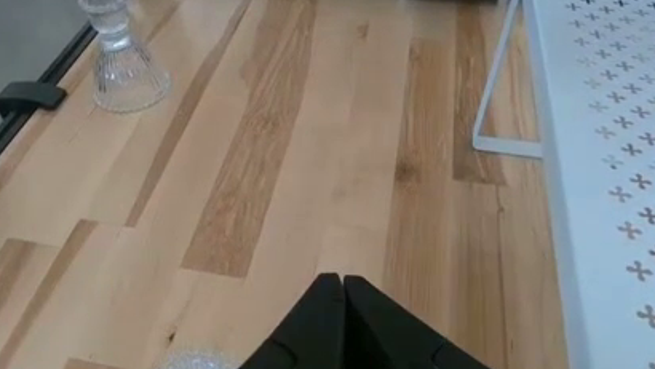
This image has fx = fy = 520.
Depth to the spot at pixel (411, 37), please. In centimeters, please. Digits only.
53.7

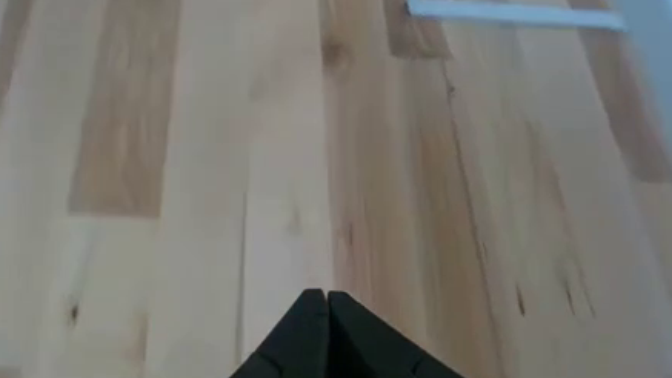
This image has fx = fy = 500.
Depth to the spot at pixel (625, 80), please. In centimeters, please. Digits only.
35.0

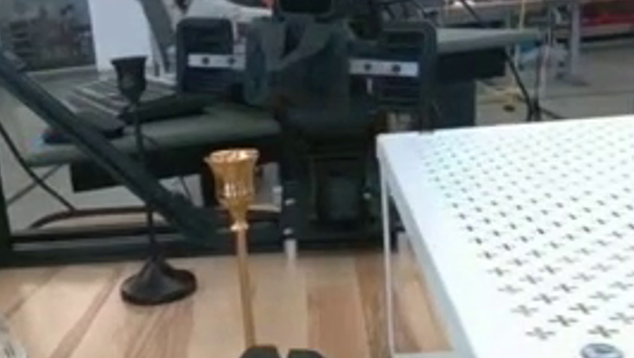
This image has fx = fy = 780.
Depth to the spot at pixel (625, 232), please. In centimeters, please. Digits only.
29.3

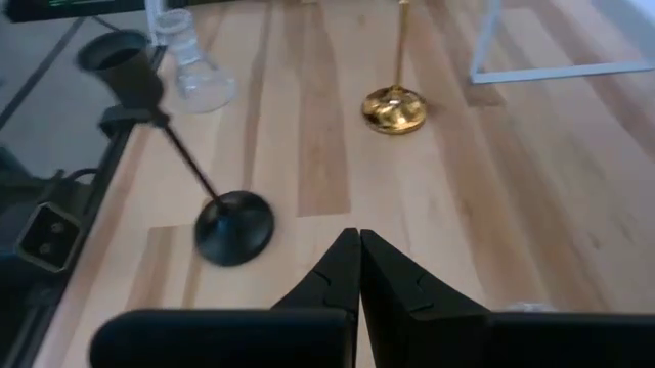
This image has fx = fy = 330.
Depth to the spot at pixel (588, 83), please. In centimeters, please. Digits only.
35.2

